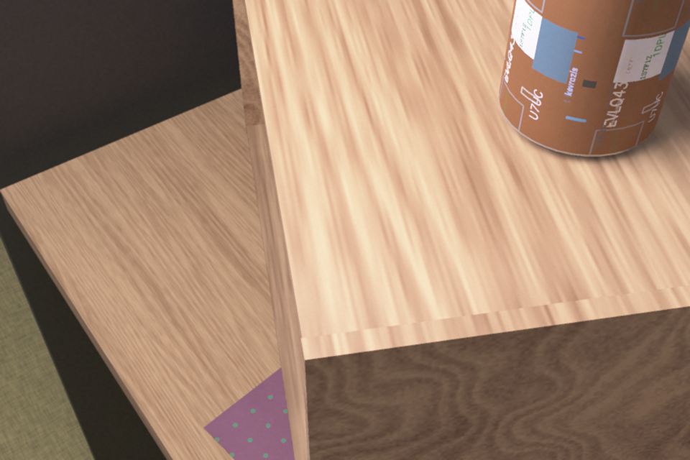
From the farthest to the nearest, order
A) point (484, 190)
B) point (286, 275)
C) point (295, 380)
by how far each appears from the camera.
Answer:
point (286, 275)
point (295, 380)
point (484, 190)

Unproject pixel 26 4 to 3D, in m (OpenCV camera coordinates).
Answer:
(-0.270, -0.191, 0.738)

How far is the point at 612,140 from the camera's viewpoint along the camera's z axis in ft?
1.256

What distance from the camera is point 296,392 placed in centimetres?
63.6

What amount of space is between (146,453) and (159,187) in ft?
2.016

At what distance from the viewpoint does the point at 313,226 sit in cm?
36.4

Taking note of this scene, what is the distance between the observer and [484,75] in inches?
17.13

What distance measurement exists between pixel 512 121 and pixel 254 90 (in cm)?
44.7

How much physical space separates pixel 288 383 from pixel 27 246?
398mm

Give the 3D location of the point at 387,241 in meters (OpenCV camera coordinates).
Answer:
(0.018, 0.005, 0.359)

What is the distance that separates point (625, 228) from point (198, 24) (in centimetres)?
59.4

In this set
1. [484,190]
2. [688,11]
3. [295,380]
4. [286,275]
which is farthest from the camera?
[286,275]

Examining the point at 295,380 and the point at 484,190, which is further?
the point at 295,380

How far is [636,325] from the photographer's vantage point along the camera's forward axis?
34.0 cm

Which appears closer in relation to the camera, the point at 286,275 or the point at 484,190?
the point at 484,190

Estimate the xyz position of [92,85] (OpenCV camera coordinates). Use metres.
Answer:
(-0.240, -0.137, 0.828)

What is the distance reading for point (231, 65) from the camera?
0.916 m

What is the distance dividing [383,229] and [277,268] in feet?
1.186

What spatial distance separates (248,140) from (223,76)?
0.120 m

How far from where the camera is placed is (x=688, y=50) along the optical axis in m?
0.450

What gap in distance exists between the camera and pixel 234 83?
93.4 cm

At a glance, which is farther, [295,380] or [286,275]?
[286,275]

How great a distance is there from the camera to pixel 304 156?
39.4 cm
